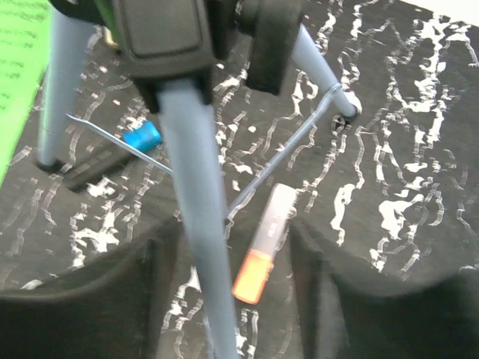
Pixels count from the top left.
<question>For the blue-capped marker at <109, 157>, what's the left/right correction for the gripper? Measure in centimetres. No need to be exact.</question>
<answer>I'd say 13 cm to the left.</answer>
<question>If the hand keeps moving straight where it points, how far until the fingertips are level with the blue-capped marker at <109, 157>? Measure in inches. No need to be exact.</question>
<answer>6 in more.</answer>
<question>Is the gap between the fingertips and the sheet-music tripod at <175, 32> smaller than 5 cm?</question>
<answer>no</answer>
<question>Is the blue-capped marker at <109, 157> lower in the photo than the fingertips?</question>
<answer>No.</answer>
